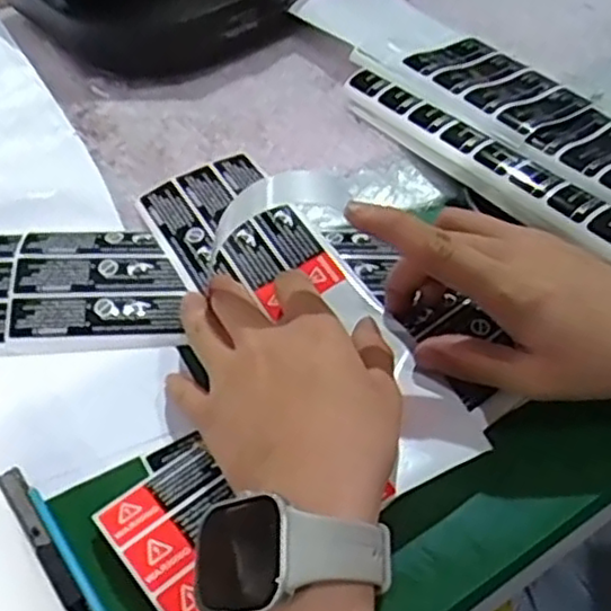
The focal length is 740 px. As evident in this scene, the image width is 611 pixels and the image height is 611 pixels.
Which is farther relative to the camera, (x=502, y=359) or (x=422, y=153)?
(x=422, y=153)

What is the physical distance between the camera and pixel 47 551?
0.315 meters

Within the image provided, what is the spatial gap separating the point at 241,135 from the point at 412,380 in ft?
0.723

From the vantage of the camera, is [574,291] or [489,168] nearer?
[574,291]

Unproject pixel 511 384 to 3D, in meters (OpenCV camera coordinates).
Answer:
(0.093, 0.036, 0.327)

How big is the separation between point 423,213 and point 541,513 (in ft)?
0.694

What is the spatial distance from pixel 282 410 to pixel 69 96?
0.337 meters

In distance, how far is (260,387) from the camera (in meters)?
0.299

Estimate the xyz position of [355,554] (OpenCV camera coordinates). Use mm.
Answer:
(17, 86, 252)

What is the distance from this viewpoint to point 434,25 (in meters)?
0.575

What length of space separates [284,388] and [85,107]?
1.021 ft

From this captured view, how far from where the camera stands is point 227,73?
55.1cm

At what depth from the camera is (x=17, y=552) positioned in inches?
12.28

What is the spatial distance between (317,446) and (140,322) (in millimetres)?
157

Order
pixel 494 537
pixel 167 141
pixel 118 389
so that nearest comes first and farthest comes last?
pixel 494 537, pixel 118 389, pixel 167 141

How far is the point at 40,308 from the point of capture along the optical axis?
1.325 feet

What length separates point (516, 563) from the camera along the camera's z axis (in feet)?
0.980

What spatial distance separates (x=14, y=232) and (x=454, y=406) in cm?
26.5

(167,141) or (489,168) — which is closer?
(489,168)

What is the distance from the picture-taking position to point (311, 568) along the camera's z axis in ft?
0.789

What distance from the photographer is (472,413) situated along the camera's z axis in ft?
1.118

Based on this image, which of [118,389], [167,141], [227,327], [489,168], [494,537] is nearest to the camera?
[494,537]

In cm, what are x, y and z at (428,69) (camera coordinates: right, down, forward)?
(8.3, -15.6, 49.6)
